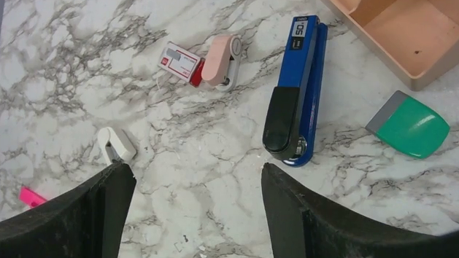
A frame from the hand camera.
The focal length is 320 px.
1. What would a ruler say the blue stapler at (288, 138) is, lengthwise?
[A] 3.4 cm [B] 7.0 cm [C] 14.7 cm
C
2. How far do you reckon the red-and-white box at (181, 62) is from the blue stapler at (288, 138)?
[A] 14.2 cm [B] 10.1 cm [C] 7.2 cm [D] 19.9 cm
D
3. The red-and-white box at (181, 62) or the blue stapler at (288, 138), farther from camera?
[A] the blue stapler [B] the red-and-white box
B
